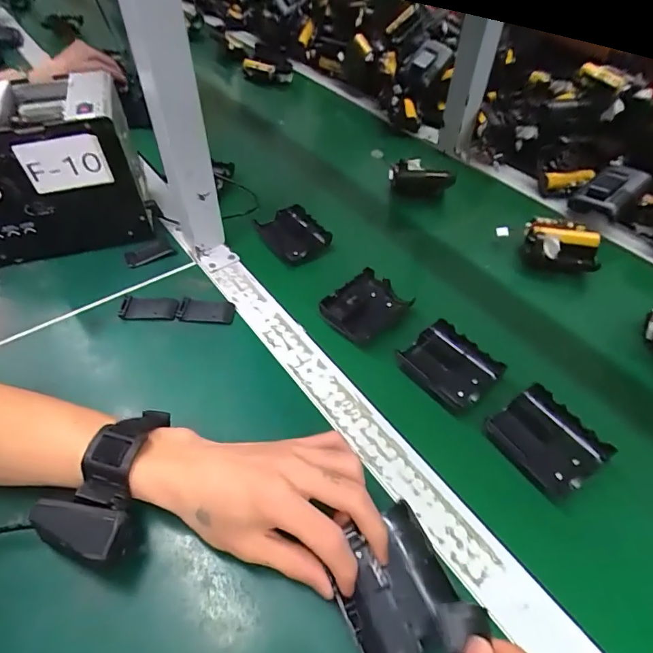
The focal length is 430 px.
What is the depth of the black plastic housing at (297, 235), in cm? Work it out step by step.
Endpoints: (276, 212), (322, 254)
True span ≈ 7.6 cm
Apparent span = √((322 - 276)² + (254 - 212)²) = 62 px
Distance from the camera = focal length × true span / apparent span = 430 × 7.6 / 62 = 52.7 cm
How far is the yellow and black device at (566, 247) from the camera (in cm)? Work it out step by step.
Endpoints: (523, 239), (599, 247)
True span ≈ 9.1 cm
Apparent span = √((599 - 523)² + (247 - 239)²) = 76 px
Distance from the camera = focal length × true span / apparent span = 430 × 9.1 / 76 = 51.5 cm
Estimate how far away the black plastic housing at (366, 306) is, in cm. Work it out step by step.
Endpoints: (329, 324), (389, 281)
True span ≈ 7.7 cm
Apparent span = √((389 - 329)² + (324 - 281)²) = 74 px
Distance from the camera = focal length × true span / apparent span = 430 × 7.7 / 74 = 44.7 cm
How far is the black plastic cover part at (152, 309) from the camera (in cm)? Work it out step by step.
Endpoints: (120, 306), (178, 310)
True span ≈ 6.1 cm
Apparent span = √((178 - 120)² + (310 - 306)²) = 58 px
Distance from the camera = focal length × true span / apparent span = 430 × 6.1 / 58 = 45.2 cm
